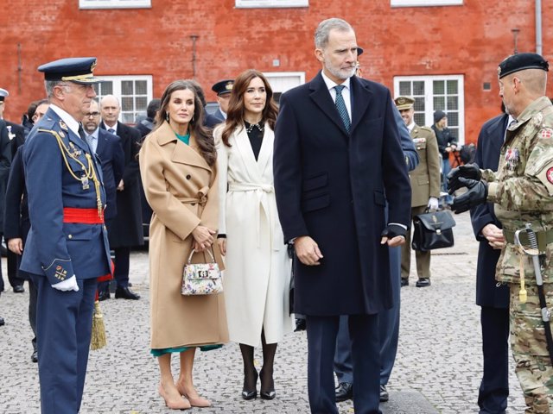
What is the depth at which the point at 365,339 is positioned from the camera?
5.77 m

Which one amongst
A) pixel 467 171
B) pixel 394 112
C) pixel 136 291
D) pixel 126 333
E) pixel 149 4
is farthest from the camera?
pixel 149 4

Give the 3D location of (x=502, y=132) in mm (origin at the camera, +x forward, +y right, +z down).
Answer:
(5969, 1307, -432)

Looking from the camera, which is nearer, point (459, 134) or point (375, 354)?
point (375, 354)

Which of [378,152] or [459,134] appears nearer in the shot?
[378,152]

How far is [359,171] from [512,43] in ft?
70.1

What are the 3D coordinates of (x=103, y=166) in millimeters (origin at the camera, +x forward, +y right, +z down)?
(10867, -1825, -423)

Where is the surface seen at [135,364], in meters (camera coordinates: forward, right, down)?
(8.12, -1.11, 1.24)

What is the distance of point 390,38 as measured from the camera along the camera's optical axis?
84.5 ft

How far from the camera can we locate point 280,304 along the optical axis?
23.3ft

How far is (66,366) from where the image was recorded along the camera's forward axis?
5504 mm

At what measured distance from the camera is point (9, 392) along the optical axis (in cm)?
724

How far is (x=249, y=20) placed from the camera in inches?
1007

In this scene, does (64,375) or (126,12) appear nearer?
(64,375)

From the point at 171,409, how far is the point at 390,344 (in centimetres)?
150

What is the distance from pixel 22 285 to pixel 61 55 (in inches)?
543

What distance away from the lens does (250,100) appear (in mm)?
7188

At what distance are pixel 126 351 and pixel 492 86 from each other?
19.1 m

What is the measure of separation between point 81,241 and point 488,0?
2197 centimetres

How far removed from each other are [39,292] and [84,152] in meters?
0.80

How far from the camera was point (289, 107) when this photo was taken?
5.77 m

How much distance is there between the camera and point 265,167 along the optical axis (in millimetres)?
7141

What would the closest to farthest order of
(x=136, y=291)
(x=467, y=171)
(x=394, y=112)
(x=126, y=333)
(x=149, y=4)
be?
(x=467, y=171), (x=394, y=112), (x=126, y=333), (x=136, y=291), (x=149, y=4)
